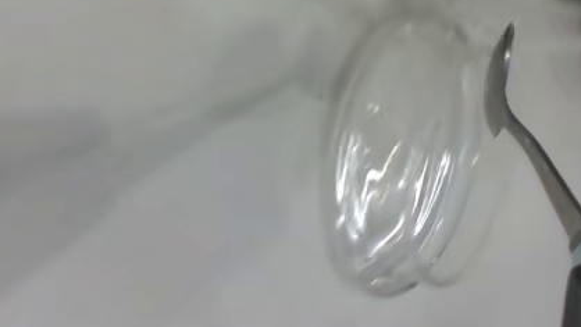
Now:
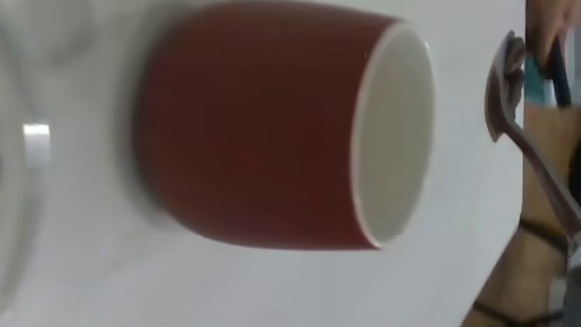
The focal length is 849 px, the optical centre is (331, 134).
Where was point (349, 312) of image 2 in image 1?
out of view
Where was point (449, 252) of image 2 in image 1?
out of view
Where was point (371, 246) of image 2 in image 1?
out of view
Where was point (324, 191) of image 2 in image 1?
out of view
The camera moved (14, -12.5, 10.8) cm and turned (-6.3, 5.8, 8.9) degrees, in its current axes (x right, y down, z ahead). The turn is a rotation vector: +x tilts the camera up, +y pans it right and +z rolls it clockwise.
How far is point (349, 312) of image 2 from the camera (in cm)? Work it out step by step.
Same point in image 1: out of view, so can't triangulate
Depth by eye ≈ 49.8 cm
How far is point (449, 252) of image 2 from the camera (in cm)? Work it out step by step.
Same point in image 1: out of view, so can't triangulate
Depth by eye ≈ 67.4 cm
